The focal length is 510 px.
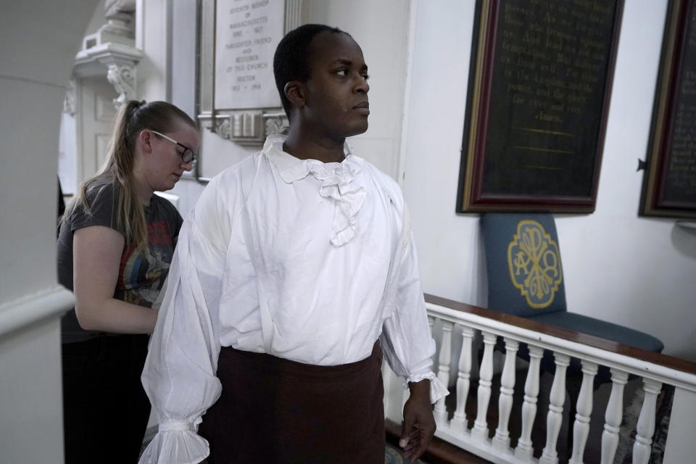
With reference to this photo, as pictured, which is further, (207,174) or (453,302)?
(207,174)

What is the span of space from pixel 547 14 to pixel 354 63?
5.78 feet

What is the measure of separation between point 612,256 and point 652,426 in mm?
1783

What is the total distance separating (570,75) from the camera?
8.60 ft

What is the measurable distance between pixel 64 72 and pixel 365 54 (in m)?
1.59

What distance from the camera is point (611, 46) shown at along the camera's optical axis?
2.77 m

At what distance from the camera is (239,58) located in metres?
2.52

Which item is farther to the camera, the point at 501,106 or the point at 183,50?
the point at 183,50

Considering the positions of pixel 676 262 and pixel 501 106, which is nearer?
pixel 501 106

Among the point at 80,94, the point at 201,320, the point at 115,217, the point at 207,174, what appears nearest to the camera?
the point at 201,320

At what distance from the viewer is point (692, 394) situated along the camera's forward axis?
138 cm

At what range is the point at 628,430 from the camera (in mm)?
1905

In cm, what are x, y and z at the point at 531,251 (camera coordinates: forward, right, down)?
(247, 89, 10)

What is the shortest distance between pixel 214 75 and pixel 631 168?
2530 mm

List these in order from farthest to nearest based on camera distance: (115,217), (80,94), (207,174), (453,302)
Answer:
(80,94), (207,174), (453,302), (115,217)

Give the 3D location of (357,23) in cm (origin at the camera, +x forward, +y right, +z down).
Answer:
(201, 4, -83)

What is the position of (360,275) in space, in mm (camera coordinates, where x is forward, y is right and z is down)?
(1046, 26, 91)

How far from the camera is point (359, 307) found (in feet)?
3.41

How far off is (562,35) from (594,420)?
6.15 feet

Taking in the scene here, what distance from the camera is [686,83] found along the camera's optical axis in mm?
3088

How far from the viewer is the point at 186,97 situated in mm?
2982

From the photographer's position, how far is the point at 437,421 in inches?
78.1

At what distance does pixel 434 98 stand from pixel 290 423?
151 cm
